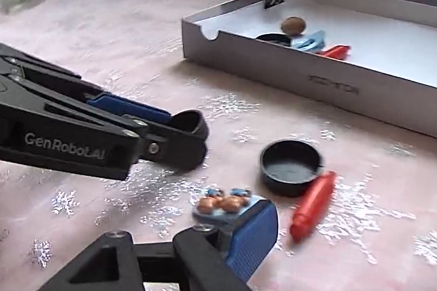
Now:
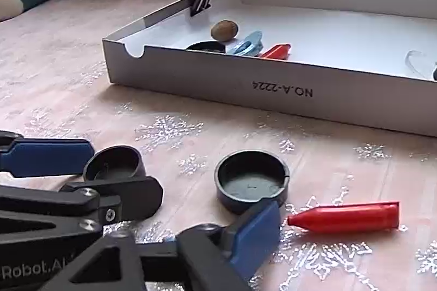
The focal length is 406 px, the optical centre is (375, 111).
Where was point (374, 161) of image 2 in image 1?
[400, 158]
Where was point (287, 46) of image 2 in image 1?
[347, 48]
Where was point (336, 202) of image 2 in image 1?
[359, 186]
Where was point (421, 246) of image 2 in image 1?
[422, 233]
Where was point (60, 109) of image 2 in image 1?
[134, 74]
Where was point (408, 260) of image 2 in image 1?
[407, 242]
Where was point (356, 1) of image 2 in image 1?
[419, 14]
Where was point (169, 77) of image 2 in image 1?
[236, 60]
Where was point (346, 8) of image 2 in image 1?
[409, 19]
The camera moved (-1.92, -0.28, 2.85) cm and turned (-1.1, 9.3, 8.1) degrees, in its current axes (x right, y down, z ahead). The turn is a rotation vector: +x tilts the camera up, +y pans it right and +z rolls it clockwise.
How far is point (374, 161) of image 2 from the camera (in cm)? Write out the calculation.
In image 1: (400, 158)
Lens distortion: small
Without the rotation = (400, 158) rotated by (1.1, -9.3, -8.1) degrees = (340, 151)
Shift in x = 340 - 374 = -34 px
Pixels from centre = 340 - 375 = -35 px
Depth = (focal length * move right - pixels from centre * move ahead) / shift = (406 * (-1.92) - (-35) * 2.85) / (-34) = (-779.52 - (-99.75)) / (-34) = -679.77 / (-34) = 20.0 cm
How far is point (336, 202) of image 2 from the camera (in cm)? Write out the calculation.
In image 1: (359, 186)
Lens distortion: small
Without the rotation = (359, 186) rotated by (1.1, -9.3, -8.1) degrees = (303, 185)
Shift in x = 303 - 336 = -33 px
Pixels from centre = 303 - 375 = -72 px
Depth = (focal length * move right - pixels from centre * move ahead) / shift = (406 * (-1.92) - (-72) * 2.85) / (-33) = (-779.52 - (-205.2)) / (-33) = -574.32 / (-33) = 17.4 cm
